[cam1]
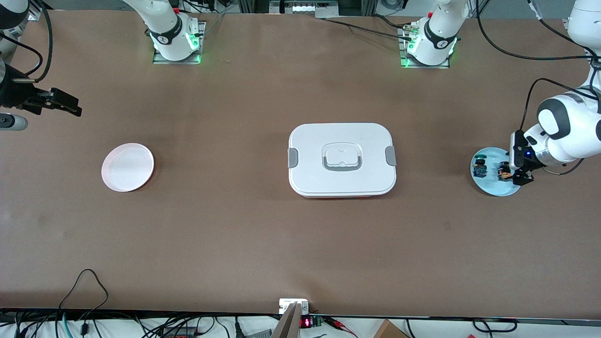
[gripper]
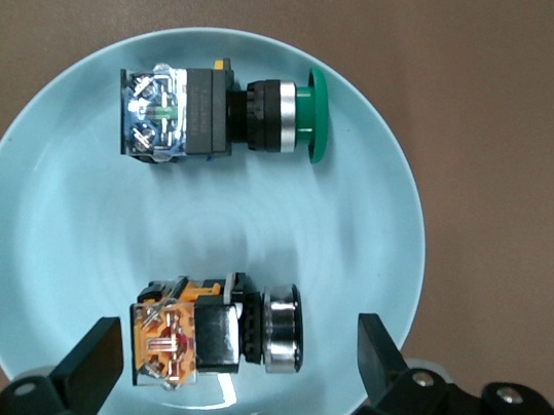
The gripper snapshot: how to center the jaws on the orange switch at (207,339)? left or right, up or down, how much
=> 1.3 cm left; 0.0 cm down
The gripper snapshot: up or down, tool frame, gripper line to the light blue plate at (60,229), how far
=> 3.6 cm up
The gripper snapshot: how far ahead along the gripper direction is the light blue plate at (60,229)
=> Roughly 1.3 cm
